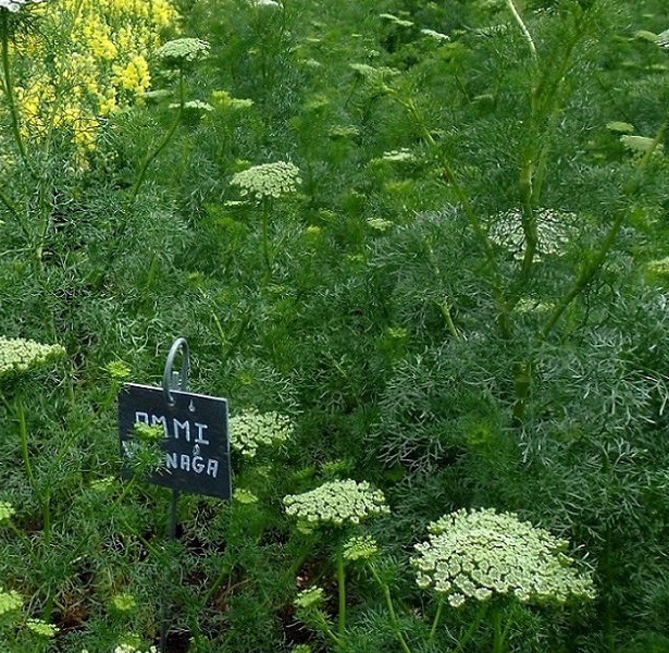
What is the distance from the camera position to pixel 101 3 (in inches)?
235

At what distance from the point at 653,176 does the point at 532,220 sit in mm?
399

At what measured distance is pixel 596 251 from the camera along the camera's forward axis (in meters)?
2.29

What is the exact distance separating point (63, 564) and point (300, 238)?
4.55 feet

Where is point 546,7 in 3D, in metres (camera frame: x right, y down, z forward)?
(0.61, -0.92, 2.77)

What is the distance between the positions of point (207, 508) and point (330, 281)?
86 cm

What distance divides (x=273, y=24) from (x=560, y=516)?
3560 mm

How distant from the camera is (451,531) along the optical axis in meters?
1.77

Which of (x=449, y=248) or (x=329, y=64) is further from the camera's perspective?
(x=329, y=64)

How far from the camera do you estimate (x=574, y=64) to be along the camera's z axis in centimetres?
240

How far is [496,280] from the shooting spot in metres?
2.42

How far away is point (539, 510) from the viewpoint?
2226mm

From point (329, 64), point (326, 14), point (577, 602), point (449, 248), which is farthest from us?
point (326, 14)

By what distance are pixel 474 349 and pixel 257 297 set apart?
0.75 m

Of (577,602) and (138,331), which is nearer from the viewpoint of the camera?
(577,602)

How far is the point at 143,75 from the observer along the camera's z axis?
14.5 feet

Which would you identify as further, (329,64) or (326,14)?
(326,14)

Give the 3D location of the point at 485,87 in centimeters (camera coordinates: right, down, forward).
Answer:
(78, -123, 497)

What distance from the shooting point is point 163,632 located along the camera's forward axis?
2.31 m

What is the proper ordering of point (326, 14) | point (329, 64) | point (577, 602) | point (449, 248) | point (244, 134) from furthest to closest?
1. point (326, 14)
2. point (329, 64)
3. point (244, 134)
4. point (449, 248)
5. point (577, 602)

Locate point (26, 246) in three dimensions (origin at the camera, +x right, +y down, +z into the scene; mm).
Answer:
(-990, -257, 3099)

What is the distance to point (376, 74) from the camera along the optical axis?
98.1 inches

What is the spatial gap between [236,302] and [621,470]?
1.19 metres
